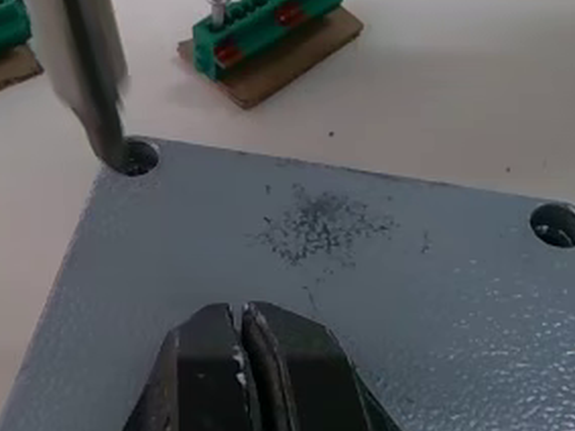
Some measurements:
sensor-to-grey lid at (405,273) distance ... 11.2 cm
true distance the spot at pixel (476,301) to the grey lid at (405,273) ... 1.0 cm
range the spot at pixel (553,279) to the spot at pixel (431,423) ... 2.8 cm
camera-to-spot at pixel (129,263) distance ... 11.0 cm
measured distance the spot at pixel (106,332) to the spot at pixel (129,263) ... 1.1 cm
